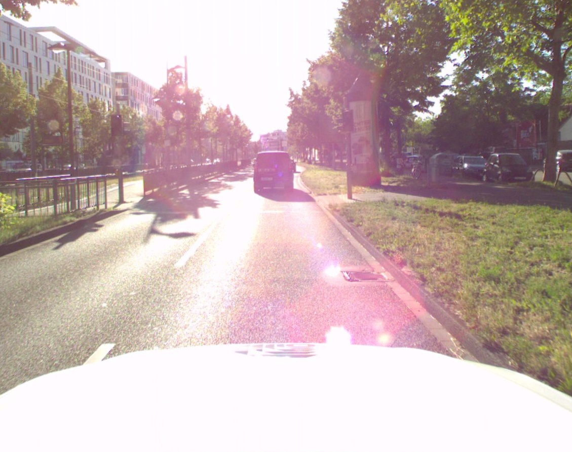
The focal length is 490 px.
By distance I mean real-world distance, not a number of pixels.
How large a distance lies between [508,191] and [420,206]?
6.80 meters

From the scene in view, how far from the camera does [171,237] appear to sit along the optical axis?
10043 millimetres

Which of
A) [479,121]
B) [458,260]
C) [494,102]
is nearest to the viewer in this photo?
[458,260]

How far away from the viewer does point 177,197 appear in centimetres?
2025

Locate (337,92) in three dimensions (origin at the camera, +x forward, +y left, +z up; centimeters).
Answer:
(2769, -294, 759)

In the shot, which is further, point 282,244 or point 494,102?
point 494,102

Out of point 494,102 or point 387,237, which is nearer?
point 387,237

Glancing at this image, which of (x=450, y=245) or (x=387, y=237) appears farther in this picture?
(x=387, y=237)

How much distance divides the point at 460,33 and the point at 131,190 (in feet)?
54.3

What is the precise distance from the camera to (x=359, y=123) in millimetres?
22688

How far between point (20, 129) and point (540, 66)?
92.9ft

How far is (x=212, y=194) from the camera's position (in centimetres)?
2195

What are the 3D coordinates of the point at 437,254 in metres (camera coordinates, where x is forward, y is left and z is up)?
(6.92, -2.07, -0.36)

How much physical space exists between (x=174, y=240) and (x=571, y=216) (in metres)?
7.66

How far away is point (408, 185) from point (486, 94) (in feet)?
121

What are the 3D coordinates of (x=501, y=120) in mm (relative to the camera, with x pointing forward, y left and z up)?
(55856, -24554, 11899)

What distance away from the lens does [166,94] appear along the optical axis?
2790 cm

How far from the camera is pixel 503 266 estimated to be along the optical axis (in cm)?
607

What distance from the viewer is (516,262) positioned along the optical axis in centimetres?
631

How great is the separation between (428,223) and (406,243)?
2.20 metres

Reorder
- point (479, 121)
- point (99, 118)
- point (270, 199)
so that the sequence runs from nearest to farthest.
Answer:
1. point (270, 199)
2. point (99, 118)
3. point (479, 121)

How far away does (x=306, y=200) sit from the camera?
17697 mm

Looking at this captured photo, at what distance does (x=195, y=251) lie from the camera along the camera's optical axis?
860 centimetres
